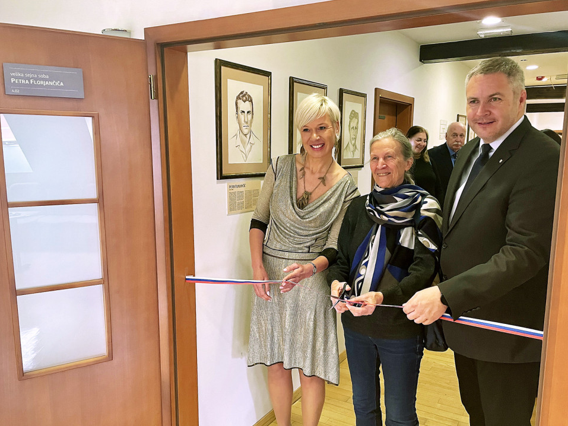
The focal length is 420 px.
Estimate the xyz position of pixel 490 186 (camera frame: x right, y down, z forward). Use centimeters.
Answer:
(66, -9, 134)

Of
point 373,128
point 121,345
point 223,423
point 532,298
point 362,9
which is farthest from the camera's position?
point 373,128

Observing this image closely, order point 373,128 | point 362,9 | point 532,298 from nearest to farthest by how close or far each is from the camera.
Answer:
point 362,9 → point 532,298 → point 373,128

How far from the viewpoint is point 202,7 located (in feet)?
4.88

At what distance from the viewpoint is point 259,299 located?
2051 millimetres

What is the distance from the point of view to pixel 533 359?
4.45 feet

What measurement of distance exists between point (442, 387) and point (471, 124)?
2115mm

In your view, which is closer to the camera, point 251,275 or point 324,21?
point 324,21

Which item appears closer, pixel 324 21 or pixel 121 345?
pixel 324 21

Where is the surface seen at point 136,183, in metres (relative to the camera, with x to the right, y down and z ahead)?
(-0.57, -0.12, 1.64)

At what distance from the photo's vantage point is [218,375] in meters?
2.13

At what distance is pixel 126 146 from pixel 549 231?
1.44 meters

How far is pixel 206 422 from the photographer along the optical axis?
2.05 m

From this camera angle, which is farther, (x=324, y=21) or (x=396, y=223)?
(x=396, y=223)

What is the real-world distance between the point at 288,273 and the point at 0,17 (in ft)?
5.27

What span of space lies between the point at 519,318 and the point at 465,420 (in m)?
1.43

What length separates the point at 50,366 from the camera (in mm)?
1588

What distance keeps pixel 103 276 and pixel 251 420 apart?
4.28ft

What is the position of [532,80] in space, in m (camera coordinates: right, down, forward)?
(3.35, -1.79, 5.67)

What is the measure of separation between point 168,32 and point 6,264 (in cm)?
100

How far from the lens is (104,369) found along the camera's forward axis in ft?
5.43

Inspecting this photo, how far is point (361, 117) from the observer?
332 cm

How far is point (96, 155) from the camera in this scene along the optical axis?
5.08 ft
